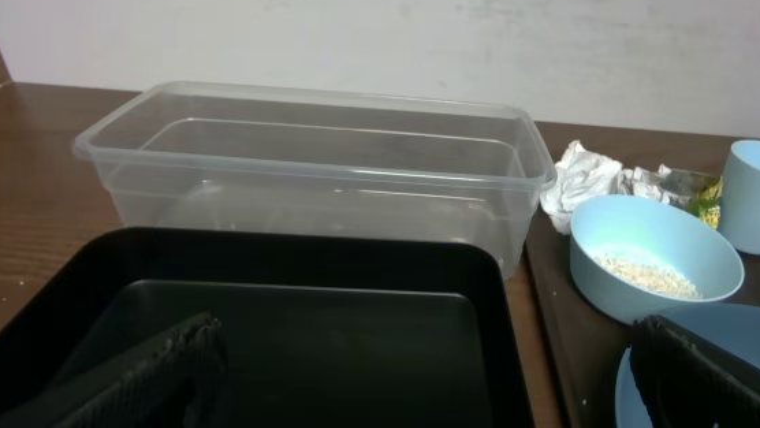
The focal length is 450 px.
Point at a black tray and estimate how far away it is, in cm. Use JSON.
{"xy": [365, 320], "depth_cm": 29.8}
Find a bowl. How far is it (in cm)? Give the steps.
Location: (626, 227)
Endpoints: (572, 271), (718, 234)
Apparent size = sqrt((718 - 572)^2 + (271 - 234)^2) = 151 px
Actual size: about 11.9 cm
Depth = focal length * actual size / apparent size = 450 * 11.9 / 151 = 35.5 cm
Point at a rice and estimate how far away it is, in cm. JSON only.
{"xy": [660, 279], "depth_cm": 34.0}
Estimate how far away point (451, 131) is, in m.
0.401
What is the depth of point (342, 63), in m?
0.583
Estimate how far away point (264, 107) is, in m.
0.390
